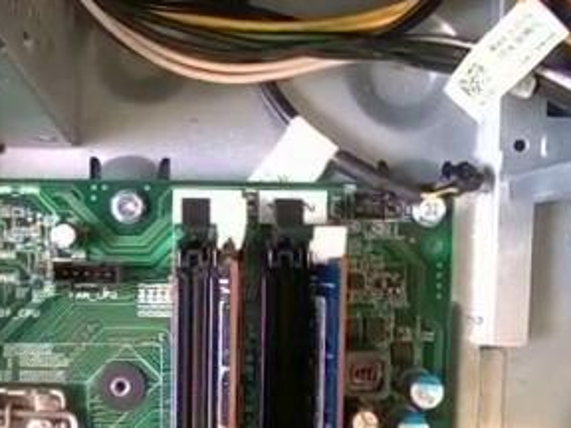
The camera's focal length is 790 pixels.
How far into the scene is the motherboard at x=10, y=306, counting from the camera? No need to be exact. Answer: 0.18m
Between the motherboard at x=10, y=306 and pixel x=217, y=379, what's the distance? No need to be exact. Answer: 0.06m
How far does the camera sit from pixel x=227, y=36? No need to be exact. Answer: 0.19m
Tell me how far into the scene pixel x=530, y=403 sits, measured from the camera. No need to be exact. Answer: 0.22m
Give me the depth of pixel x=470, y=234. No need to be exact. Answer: 0.21m
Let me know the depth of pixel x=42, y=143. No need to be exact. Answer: 0.19m
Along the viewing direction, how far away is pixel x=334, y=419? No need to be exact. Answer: 0.17m
